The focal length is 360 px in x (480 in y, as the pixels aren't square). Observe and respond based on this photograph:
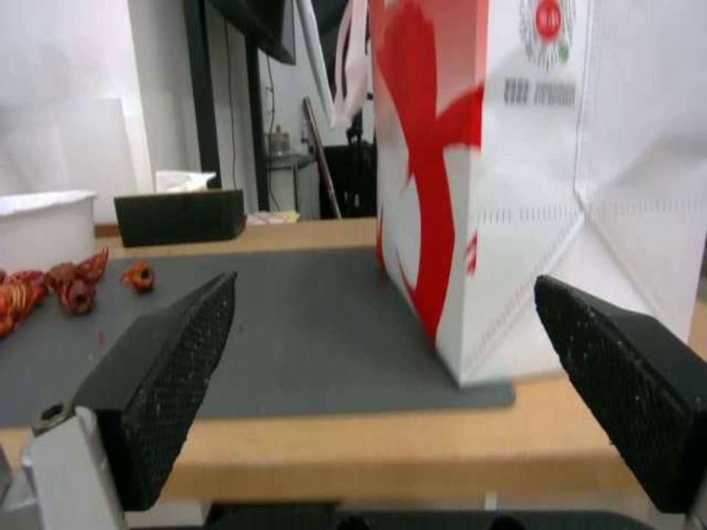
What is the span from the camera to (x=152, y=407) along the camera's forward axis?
0.236 feet

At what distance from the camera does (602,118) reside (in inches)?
9.31

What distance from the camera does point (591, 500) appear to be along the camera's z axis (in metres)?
0.203

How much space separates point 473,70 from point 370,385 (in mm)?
178

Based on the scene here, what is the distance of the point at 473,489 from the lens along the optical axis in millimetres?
201

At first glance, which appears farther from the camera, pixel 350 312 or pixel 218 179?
pixel 218 179

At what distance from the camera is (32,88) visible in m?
0.810

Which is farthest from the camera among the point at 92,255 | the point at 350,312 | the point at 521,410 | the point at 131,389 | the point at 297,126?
the point at 297,126

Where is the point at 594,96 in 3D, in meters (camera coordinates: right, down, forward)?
(0.158, -0.085, 0.233)

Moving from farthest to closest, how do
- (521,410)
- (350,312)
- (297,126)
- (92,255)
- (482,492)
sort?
1. (297,126)
2. (92,255)
3. (350,312)
4. (521,410)
5. (482,492)

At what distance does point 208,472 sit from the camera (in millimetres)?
212

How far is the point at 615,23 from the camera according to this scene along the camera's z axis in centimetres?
22.5

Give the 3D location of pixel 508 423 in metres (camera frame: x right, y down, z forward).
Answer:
(0.100, 0.075, 0.230)

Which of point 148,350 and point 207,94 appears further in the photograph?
point 207,94

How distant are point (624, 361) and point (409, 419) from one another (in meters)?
0.171

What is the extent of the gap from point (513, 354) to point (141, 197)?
27.60 inches

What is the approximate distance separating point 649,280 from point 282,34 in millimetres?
1353

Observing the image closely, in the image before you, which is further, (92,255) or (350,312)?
(92,255)

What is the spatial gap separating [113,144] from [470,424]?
87.6cm

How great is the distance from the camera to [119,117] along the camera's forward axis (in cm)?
77.4

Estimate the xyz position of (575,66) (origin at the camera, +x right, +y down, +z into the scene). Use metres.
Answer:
(0.142, -0.097, 0.228)

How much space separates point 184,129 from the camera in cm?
98.9

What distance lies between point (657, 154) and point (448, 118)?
146 millimetres
